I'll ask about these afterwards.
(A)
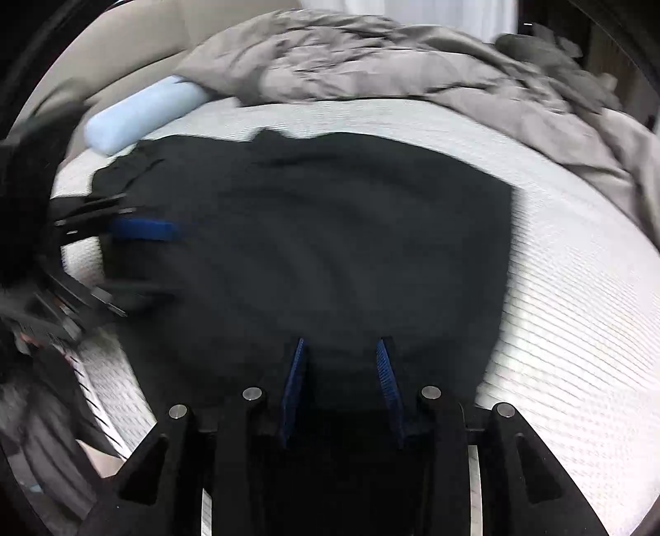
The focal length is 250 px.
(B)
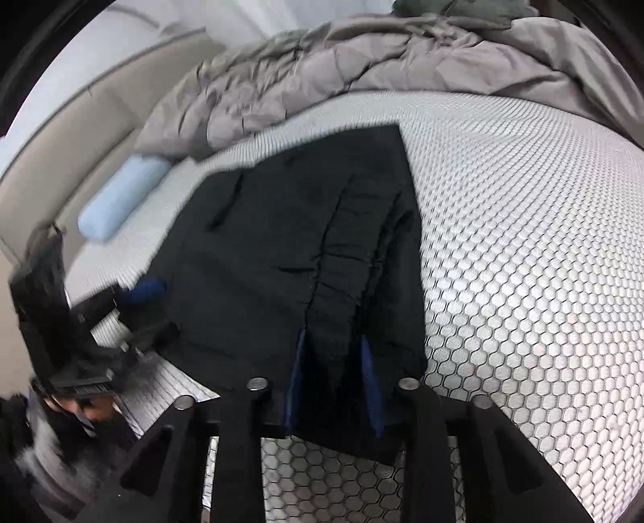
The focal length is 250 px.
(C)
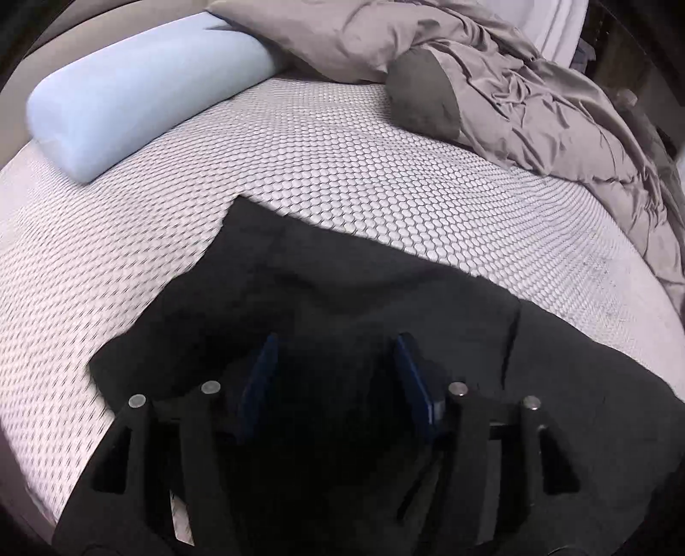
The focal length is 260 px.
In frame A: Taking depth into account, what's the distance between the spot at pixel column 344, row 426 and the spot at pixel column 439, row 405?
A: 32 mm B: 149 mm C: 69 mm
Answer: C
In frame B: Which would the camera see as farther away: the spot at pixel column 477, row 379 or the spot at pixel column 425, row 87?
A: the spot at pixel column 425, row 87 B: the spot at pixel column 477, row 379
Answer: A
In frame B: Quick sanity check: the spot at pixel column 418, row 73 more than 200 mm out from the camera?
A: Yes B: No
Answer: A
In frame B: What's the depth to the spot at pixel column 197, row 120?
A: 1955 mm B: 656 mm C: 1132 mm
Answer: B
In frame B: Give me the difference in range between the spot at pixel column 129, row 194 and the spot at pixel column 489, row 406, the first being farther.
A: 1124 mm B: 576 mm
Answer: B
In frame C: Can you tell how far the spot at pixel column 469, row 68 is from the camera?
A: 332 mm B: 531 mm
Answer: A
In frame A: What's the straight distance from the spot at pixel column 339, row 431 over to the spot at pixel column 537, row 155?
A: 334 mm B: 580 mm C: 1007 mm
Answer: B
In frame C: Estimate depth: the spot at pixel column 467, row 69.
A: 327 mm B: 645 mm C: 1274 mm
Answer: A
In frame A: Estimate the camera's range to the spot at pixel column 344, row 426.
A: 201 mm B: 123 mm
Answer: B
